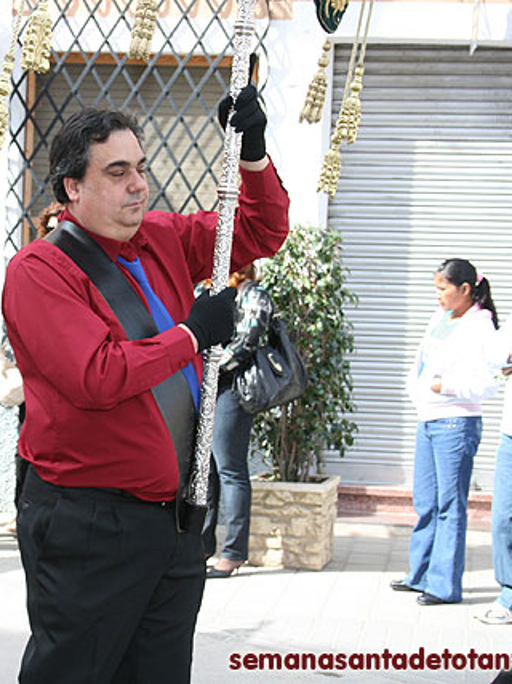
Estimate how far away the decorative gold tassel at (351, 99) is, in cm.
416.0
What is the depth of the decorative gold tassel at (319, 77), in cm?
393.8
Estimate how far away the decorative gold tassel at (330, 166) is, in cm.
416.8
